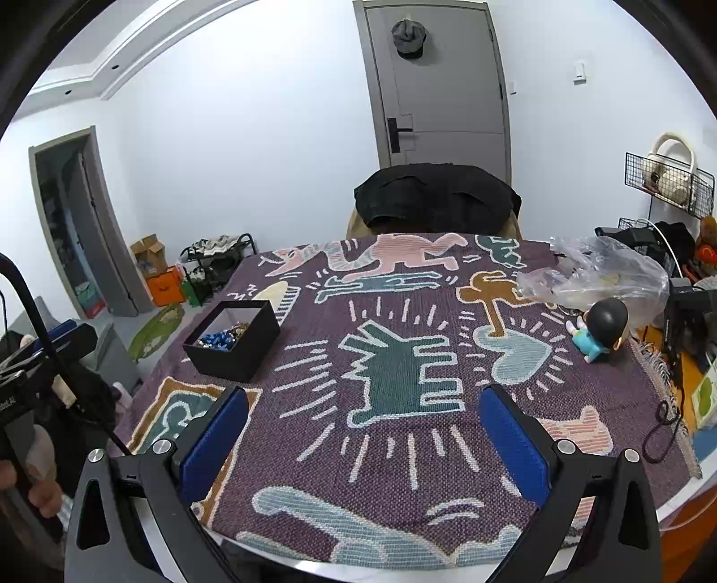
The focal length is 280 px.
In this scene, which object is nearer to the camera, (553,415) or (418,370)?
(553,415)

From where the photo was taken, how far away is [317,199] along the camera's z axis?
1.777 metres

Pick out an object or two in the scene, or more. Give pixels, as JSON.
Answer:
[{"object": "crumpled clear plastic bag", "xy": [596, 273]}]

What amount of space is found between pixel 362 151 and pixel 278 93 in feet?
2.366

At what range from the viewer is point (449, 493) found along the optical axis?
195mm

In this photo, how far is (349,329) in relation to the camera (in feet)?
1.355

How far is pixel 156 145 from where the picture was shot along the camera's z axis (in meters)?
1.492

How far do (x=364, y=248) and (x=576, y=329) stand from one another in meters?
0.461

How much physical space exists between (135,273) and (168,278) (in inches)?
17.81

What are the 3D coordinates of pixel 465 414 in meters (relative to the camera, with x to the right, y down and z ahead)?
(0.108, 0.111, 0.262)

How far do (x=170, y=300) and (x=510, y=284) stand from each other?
2.803m

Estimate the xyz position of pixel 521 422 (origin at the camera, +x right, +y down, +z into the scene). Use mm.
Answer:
(53, 38, 76)

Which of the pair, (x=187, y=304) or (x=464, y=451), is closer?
(x=464, y=451)

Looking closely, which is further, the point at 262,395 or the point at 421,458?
the point at 262,395

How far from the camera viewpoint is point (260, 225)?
1.905 meters

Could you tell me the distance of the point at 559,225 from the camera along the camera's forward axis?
105.5cm

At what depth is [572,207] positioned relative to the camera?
2.993ft

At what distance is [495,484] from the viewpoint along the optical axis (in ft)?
0.629
